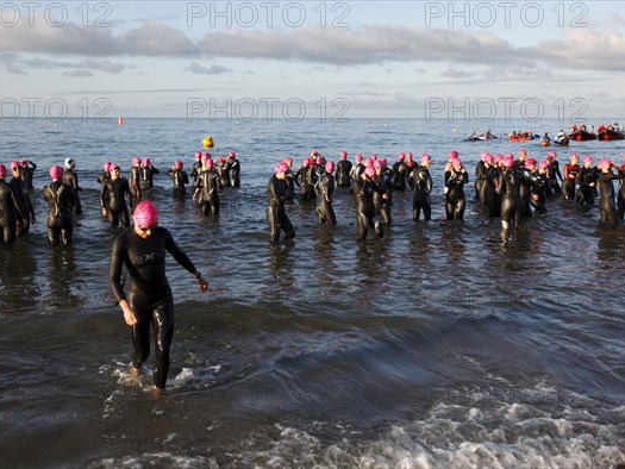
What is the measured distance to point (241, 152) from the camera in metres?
56.1

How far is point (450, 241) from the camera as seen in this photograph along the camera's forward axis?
16.2 meters

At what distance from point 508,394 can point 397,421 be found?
1487 millimetres

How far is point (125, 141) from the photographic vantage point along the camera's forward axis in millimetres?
73839

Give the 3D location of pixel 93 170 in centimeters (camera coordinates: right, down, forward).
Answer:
(-1298, -377, 3842)

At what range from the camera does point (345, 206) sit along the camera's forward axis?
22.4 meters

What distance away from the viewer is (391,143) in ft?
247

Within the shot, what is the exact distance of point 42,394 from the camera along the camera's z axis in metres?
7.10

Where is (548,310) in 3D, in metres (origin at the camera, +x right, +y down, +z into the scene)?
(3.79, 1.22, 10.54)

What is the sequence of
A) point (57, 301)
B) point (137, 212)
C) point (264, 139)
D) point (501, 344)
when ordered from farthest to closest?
point (264, 139) > point (57, 301) > point (501, 344) > point (137, 212)

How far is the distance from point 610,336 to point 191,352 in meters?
5.87

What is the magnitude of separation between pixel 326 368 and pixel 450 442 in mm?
2093

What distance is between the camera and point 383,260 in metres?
14.1

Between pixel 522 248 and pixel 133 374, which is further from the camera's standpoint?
pixel 522 248

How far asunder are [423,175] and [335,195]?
722cm

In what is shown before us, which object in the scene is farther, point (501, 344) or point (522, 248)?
point (522, 248)

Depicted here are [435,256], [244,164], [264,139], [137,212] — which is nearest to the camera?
[137,212]

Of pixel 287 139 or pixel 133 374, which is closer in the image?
pixel 133 374

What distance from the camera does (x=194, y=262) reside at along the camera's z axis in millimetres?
14068

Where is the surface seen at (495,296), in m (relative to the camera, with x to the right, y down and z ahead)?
(3.15, 1.07, 11.22)

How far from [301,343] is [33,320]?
405 cm

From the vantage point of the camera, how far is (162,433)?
6.31 meters

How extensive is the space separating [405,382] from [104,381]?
350cm
